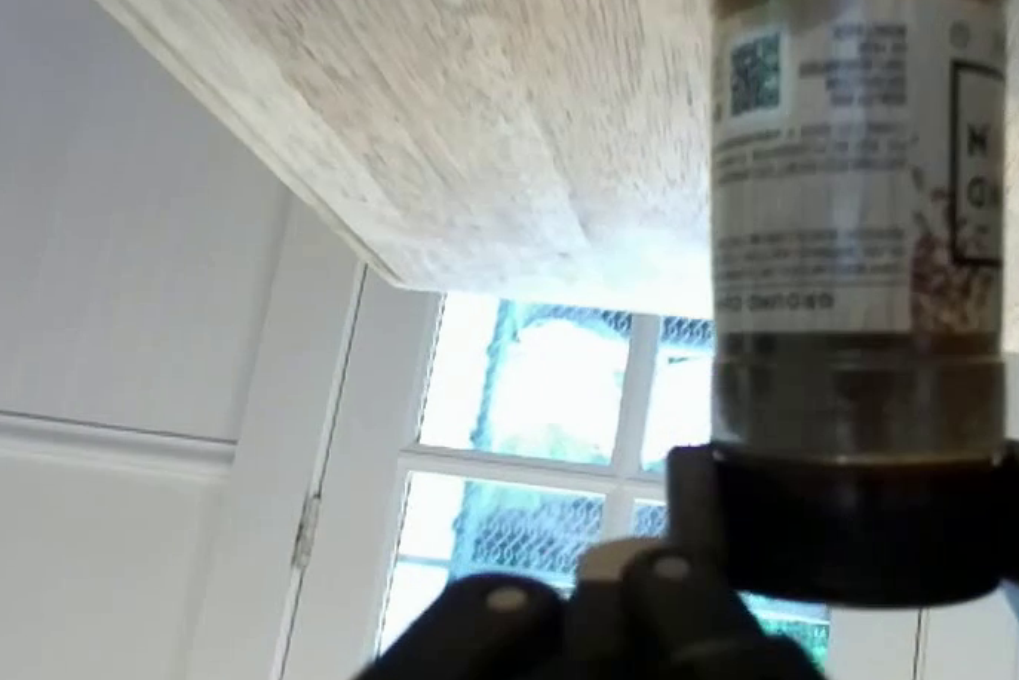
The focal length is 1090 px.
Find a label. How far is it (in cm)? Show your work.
Location: (846, 155)
Edges: (712, 160), (1001, 162)
Apparent span = √((1001 − 712)² + (162 − 160)²) = 289 px
True span ≈ 4.1 cm
Distance from the camera = focal length × true span / apparent span = 1090 × 4.1 / 289 = 15.5 cm
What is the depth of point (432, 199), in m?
0.378
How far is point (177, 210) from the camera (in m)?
1.815
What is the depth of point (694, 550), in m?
0.127
